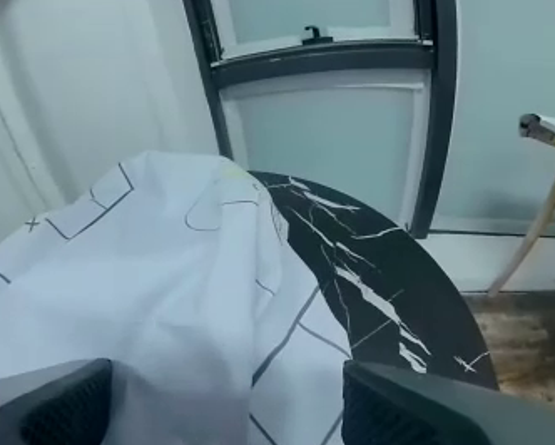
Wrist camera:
Range to the surface at (184, 178)? (Unit: inches) A rough figure will do. Answer in JSON. Answer: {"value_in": 7}
Is the surface at (290, 89) or is the surface at (398, 315) the farther one from the camera? Answer in JSON. Answer: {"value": "surface at (290, 89)"}
What distance separates the surface at (249, 143) from the camera? (Unit: inches) A rough figure will do. Answer in JSON. Answer: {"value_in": 45}
Ranking the surface at (343, 186) and the surface at (251, 10) by distance from the camera, which comes out farther? Answer in JSON. Answer: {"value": "surface at (343, 186)"}
The surface at (184, 178) from the surface at (76, 129), distance? (Unit: inches) A rough figure will do. Answer in JSON. Answer: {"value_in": 41}
What's the distance to the surface at (76, 129) from the camera position? (Unit: inches) A rough figure will do. Answer in JSON. Answer: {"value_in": 32}
Give an estimate of the distance between the surface at (343, 186) and the surface at (249, 143). (Unit: inches) A rough figure will do. Answer in JSON. Answer: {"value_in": 19}
